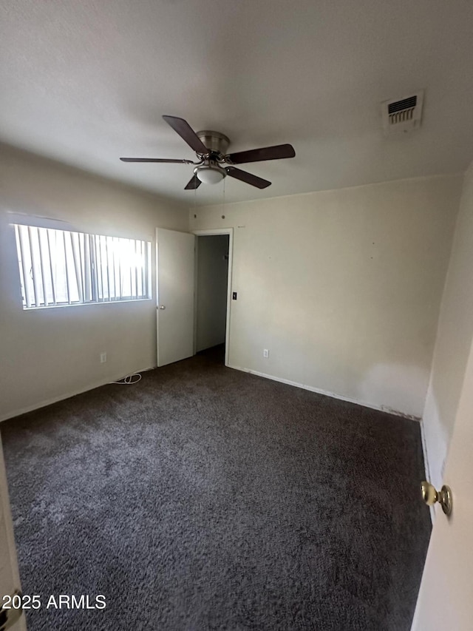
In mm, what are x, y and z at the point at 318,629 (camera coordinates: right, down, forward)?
(351, 1351, 1094)

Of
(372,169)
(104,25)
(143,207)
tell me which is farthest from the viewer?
(143,207)

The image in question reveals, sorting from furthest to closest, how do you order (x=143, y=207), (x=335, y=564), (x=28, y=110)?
(x=143, y=207)
(x=28, y=110)
(x=335, y=564)

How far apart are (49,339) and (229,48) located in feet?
9.34

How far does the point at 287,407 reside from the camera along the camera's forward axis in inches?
114

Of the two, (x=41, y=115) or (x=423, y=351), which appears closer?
(x=41, y=115)

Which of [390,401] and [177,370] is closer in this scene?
[390,401]

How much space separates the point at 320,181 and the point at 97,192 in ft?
8.13

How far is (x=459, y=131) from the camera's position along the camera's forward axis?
1683 millimetres

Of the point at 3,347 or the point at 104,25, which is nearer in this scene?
the point at 104,25

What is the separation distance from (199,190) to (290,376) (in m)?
2.66

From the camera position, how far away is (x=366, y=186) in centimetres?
274

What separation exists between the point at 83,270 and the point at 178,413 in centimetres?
194

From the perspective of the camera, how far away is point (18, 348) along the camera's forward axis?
245cm

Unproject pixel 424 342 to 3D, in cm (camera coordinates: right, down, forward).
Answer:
(193, 27, 261)

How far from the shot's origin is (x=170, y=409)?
108 inches

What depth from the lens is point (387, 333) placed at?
9.09 feet

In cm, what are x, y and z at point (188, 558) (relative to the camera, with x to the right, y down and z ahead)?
(-25, 127, 134)

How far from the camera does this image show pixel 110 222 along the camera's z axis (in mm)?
3061

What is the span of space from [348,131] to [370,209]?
1.22 meters

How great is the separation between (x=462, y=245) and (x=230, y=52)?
2.20 meters

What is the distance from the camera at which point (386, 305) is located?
2.75m

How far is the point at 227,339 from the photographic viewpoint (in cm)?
400
